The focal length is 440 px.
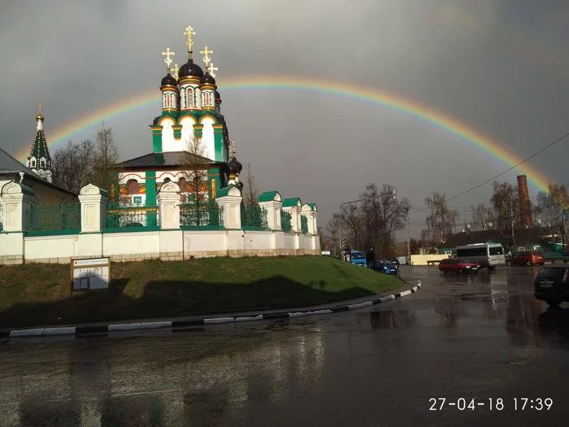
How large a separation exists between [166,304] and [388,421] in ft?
37.8

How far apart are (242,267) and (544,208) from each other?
66.0 meters

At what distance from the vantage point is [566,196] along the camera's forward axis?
7012 centimetres

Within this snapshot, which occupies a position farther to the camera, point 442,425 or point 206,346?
point 206,346

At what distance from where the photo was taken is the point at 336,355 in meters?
7.48

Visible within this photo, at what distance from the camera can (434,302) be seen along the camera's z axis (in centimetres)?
1541

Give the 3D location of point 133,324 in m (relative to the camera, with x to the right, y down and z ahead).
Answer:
(-4.28, 3.16, 12.46)

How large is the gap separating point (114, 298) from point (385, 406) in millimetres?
12361

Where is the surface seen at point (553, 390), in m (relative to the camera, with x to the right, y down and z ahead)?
(3.17, 2.09, 5.18)

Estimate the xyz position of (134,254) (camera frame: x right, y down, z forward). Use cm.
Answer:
(-605, 164, 1770)

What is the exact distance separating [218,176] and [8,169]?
16652 millimetres

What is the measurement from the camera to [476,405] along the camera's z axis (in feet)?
15.8

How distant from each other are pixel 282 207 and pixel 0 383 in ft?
60.3

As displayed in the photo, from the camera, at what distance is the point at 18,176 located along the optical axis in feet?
109

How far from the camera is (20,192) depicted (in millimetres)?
17516

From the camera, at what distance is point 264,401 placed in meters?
5.13

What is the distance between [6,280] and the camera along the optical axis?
15.9 meters

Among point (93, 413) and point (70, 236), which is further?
point (70, 236)

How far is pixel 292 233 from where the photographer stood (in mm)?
23359

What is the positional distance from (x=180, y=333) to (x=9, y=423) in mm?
6398

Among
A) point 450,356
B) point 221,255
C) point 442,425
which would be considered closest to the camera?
point 442,425

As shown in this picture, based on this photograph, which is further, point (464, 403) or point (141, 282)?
point (141, 282)

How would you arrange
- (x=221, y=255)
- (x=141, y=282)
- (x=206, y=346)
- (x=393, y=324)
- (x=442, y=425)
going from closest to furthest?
1. (x=442, y=425)
2. (x=206, y=346)
3. (x=393, y=324)
4. (x=141, y=282)
5. (x=221, y=255)
